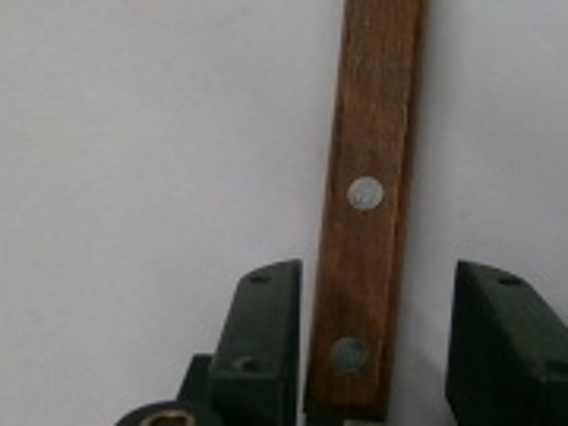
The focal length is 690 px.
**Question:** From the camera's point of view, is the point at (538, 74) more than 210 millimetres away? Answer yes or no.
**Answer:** no

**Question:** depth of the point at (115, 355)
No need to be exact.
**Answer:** ~122 millimetres

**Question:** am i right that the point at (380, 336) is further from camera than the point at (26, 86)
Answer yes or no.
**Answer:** no

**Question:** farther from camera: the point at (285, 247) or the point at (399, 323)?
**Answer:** the point at (285, 247)

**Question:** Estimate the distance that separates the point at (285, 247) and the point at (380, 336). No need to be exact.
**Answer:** ~38 millimetres

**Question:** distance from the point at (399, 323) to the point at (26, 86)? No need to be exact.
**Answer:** ~95 millimetres

